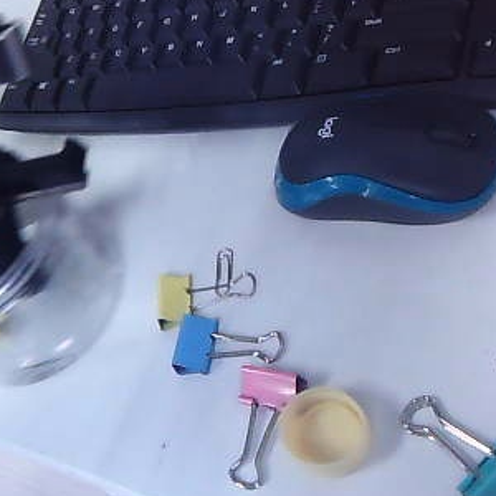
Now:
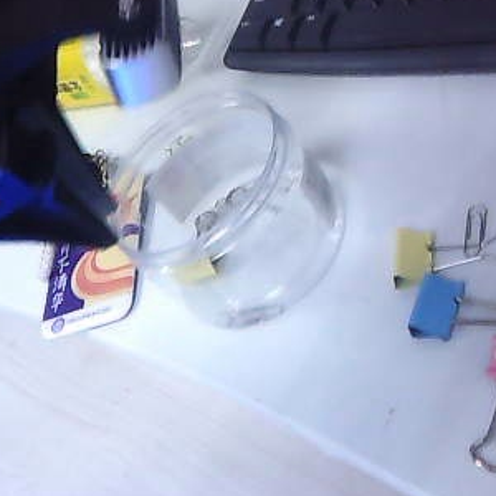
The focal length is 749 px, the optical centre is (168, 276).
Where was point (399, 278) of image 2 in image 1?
[163, 321]
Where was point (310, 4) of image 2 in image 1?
[70, 69]
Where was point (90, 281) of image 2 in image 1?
out of view
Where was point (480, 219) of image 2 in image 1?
[227, 261]
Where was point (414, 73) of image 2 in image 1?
[166, 131]
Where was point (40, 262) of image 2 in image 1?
out of view
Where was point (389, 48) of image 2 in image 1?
[142, 109]
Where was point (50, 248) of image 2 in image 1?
out of view
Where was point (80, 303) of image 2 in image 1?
out of view
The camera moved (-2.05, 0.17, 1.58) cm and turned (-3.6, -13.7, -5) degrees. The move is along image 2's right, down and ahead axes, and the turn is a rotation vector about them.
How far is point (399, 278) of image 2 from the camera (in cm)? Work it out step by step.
Match in image 1: (163, 321)
Lens distortion: small
Without the rotation = (163, 321) rotated by (3.6, 13.7, 5) degrees = (343, 282)
Shift in x = 343 - 399 = -56 px
Pixels from centre = 343 - 168 = 175 px
Depth = (focal length * move right - pixels from centre * move ahead) / shift = (749 * (-2.05) - 175 * 1.58) / (-56) = (-1535.45 - 276.5) / (-56) = -1811.95 / (-56) = 32.4 cm
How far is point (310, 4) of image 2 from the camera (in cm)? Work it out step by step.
Match in image 1: (70, 69)
Lens distortion: small
Without the rotation = (70, 69) rotated by (3.6, 13.7, 5) degrees = (271, 17)
Shift in x = 271 - 310 = -39 px
Pixels from centre = 271 - 168 = 103 px
Depth = (focal length * move right - pixels from centre * move ahead) / shift = (749 * (-2.05) - 103 * 1.58) / (-39) = (-1535.45 - 162.74) / (-39) = -1698.19 / (-39) = 43.5 cm
